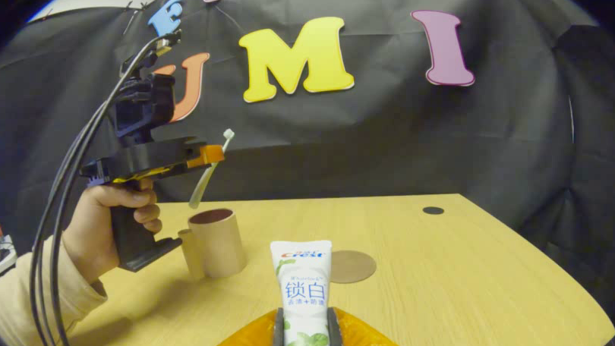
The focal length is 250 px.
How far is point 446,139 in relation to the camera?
1.922ft

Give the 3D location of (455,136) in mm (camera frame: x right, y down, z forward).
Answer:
(400, -126, 574)

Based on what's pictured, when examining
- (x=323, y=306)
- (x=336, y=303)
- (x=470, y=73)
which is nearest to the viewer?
(x=323, y=306)

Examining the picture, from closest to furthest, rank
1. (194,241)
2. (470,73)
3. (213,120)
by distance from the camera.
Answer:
(194,241) → (470,73) → (213,120)

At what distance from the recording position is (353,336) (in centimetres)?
9.1

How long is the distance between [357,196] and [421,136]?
0.885ft

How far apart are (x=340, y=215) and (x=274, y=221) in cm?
15.2

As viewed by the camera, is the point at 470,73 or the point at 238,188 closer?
the point at 470,73

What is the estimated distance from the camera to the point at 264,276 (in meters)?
0.31

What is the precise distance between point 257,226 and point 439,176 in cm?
50.6

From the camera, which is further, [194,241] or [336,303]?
[194,241]

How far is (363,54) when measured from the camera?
2.051 ft

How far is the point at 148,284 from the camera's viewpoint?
0.28 metres

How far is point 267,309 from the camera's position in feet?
0.78

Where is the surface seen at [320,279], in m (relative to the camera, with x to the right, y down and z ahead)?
(0.007, 0.070, 0.130)

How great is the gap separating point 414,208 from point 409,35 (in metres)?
0.56

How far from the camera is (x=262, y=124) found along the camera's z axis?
2.395 feet

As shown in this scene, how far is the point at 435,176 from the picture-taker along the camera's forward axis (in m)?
0.62

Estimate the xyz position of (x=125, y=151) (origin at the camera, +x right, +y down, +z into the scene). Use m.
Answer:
(-0.144, -0.026, 0.153)

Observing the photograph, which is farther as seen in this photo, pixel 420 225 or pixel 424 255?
pixel 420 225

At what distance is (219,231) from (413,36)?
0.74m

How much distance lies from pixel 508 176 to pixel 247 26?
3.392 ft

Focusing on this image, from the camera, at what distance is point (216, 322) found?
0.21 meters
